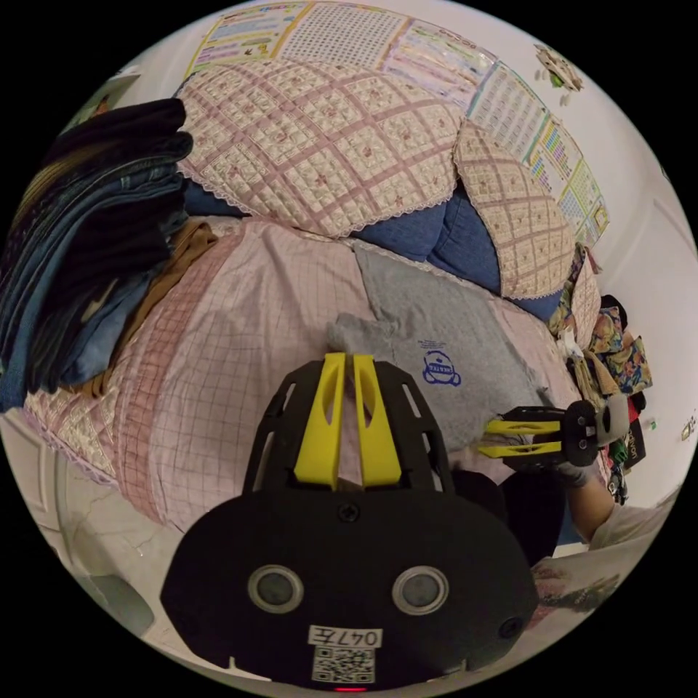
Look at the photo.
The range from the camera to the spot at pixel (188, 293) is 35.9 centimetres.
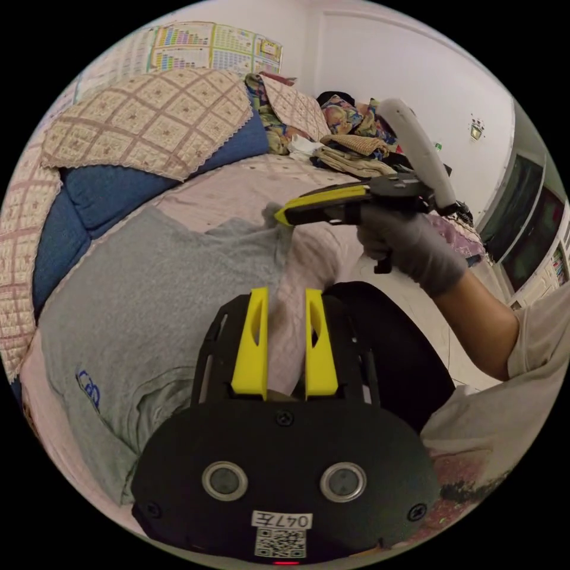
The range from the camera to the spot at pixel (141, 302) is 27.5 centimetres.
